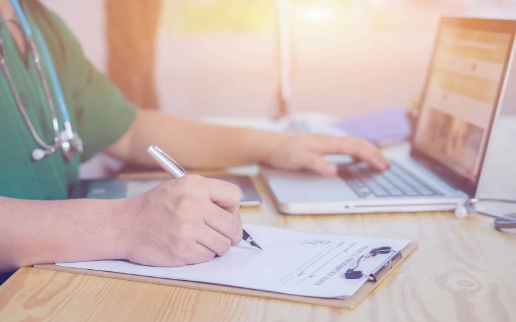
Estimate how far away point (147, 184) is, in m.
1.034
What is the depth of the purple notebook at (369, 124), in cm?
152.3
